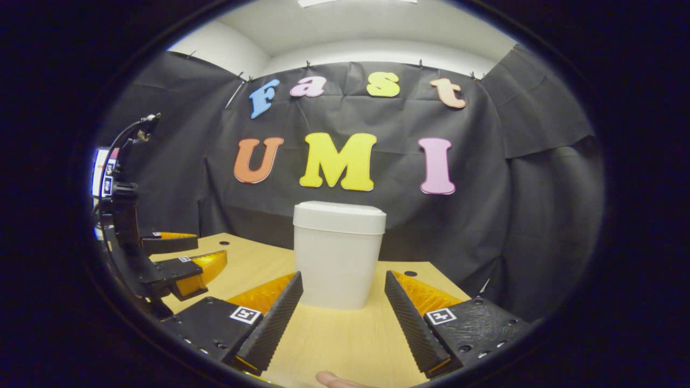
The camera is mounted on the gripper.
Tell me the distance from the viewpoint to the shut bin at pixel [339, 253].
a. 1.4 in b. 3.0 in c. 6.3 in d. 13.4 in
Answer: d. 13.4 in
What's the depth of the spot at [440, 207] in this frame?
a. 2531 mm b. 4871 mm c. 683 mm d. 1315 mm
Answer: c. 683 mm
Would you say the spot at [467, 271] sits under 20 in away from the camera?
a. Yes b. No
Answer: b. No
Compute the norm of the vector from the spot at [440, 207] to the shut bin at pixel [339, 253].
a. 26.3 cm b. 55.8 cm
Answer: b. 55.8 cm
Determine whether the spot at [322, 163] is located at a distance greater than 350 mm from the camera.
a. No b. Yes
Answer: b. Yes
